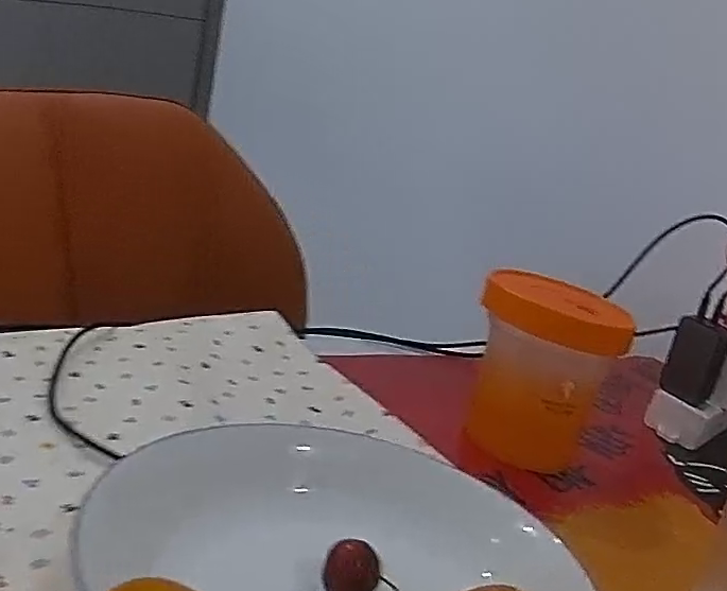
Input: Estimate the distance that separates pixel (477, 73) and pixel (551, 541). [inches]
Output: 37.8
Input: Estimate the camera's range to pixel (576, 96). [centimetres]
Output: 103.4
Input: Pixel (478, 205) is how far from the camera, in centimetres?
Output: 119.2
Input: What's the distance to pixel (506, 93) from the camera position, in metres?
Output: 1.134
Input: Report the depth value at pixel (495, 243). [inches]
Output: 45.9
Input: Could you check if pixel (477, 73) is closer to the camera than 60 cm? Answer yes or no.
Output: no
